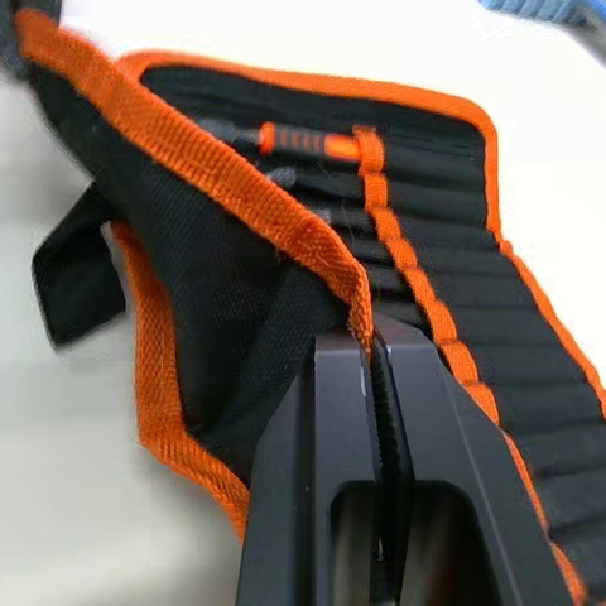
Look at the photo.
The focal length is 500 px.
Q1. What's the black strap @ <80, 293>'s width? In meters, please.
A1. about 0.021m

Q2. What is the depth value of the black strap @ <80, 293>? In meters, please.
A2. about 0.139m

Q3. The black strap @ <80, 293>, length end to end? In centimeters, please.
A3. about 3.6cm

